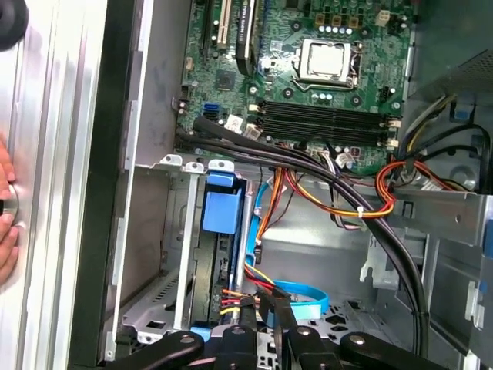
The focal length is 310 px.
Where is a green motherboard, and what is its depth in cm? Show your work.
Position in the image: (372, 28)
Edge pixels: (184, 66), (405, 66)
Size in pixels = 405 − 184 = 221 px
Physical size ≈ 24.6 cm
Depth = focal length × physical size ÷ size in pixels = 310 × 24.6 ÷ 221 = 34.5 cm
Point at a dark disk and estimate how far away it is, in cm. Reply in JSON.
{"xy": [288, 92], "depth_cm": 33.9}
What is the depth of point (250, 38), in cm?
27.3
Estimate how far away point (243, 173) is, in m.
0.348
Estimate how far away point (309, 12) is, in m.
0.337
